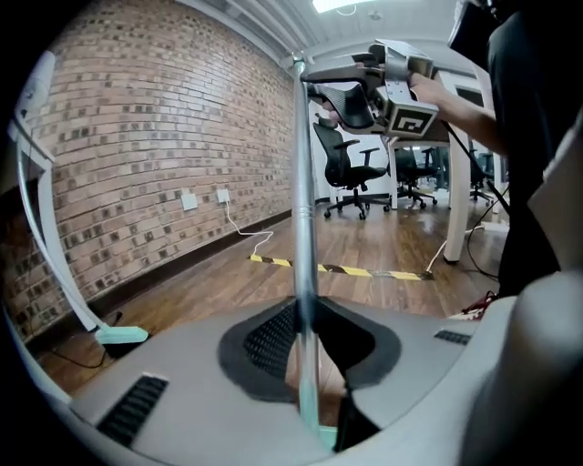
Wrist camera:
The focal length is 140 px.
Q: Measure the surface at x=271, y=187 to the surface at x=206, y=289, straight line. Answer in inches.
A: 44.2 inches.
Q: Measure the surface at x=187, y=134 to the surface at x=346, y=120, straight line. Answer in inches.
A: 38.9 inches.
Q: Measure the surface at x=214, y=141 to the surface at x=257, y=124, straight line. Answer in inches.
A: 22.2 inches.
